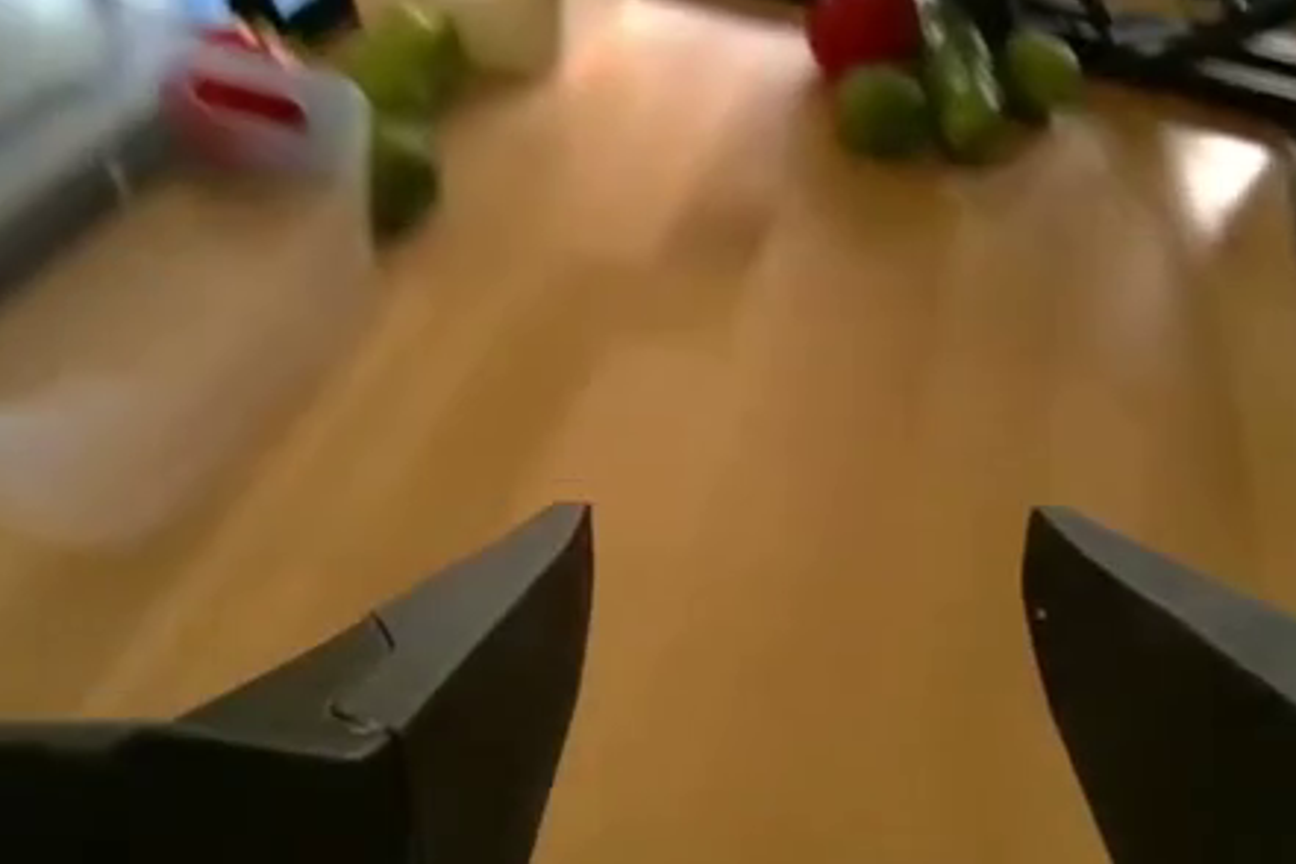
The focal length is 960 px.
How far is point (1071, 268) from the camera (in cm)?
50.1
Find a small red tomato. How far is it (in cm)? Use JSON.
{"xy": [859, 24], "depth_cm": 56.3}
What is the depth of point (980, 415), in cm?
42.1
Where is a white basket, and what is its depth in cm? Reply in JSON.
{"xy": [218, 263], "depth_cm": 42.7}
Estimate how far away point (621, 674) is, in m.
0.322
